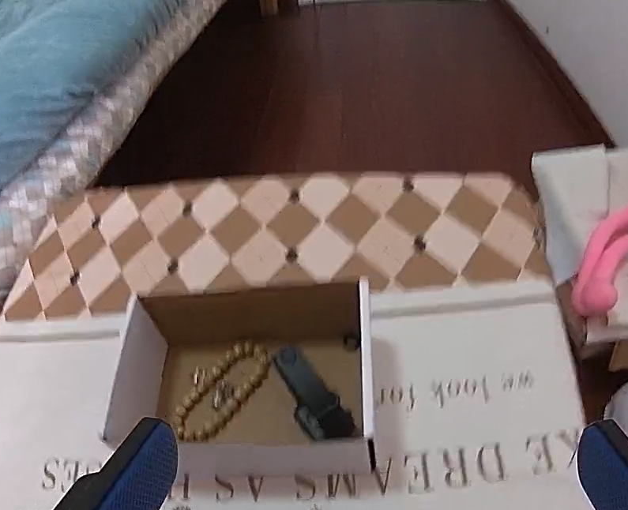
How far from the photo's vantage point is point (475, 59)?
1.635 metres

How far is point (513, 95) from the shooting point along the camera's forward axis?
1.452m

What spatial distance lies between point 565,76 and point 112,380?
1.583 meters

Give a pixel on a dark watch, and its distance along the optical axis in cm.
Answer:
(314, 395), 31.0 cm

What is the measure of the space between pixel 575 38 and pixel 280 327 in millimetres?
1406

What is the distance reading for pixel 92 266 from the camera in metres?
0.494

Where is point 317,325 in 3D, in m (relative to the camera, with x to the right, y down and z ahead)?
(0.003, 0.055, 0.381)

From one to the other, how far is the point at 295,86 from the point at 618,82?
3.384ft

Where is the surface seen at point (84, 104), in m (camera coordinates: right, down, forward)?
(-0.377, -0.244, 0.704)

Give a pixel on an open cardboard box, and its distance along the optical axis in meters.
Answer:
(120, 380), 0.320 meters

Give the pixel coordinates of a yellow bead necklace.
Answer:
(223,391)

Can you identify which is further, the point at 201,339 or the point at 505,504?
the point at 201,339

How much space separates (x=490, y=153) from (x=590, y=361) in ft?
2.175

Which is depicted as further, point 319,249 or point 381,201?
point 381,201

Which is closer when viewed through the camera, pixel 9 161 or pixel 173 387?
pixel 173 387

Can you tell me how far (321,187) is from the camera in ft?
1.722

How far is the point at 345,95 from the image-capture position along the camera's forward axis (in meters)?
1.521

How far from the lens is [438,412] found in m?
0.339

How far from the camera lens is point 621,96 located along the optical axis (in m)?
1.027

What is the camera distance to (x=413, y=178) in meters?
0.517
